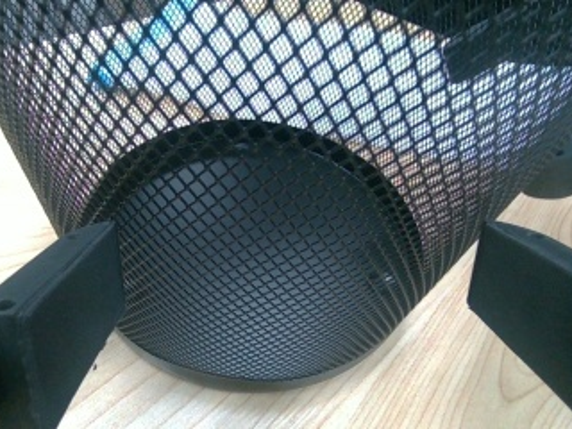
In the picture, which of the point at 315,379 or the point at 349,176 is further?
the point at 315,379

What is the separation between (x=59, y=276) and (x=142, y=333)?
0.089m

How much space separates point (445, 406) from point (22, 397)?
0.179m

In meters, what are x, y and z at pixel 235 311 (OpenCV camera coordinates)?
(-0.017, 0.032, 0.128)

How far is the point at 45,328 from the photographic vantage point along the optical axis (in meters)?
0.063

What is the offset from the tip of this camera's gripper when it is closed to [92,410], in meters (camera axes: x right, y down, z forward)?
(-0.083, 0.076, 0.044)

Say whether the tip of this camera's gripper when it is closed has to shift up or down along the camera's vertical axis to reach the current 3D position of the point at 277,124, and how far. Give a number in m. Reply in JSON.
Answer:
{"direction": "up", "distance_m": 0.025}

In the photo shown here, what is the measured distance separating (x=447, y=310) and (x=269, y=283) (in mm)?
140

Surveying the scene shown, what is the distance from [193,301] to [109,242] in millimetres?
44

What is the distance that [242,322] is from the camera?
132mm

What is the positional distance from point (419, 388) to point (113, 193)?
167 millimetres

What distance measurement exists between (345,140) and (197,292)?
7.1cm

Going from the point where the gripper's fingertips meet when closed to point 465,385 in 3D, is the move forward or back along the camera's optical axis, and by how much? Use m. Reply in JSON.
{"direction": "forward", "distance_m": 0.078}

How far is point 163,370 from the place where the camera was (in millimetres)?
173

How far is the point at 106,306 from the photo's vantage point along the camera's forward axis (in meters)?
0.088

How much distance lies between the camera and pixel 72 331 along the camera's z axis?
72 mm

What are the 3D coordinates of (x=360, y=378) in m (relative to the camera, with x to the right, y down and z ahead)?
(0.035, 0.077, 0.186)

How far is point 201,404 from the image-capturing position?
0.166 meters

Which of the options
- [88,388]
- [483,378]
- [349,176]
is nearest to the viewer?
[349,176]

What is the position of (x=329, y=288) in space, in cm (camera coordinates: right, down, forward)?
(1.4, 2.3, 12.4)

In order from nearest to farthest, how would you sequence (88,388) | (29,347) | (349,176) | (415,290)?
(29,347) → (349,176) → (415,290) → (88,388)

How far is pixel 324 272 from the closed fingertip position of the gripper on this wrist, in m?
0.016

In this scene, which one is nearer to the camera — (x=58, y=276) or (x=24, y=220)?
(x=58, y=276)

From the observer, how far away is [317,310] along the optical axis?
131 millimetres

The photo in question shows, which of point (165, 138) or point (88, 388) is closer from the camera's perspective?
point (165, 138)

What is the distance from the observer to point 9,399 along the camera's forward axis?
0.196ft

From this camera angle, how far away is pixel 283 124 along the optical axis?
7.7cm
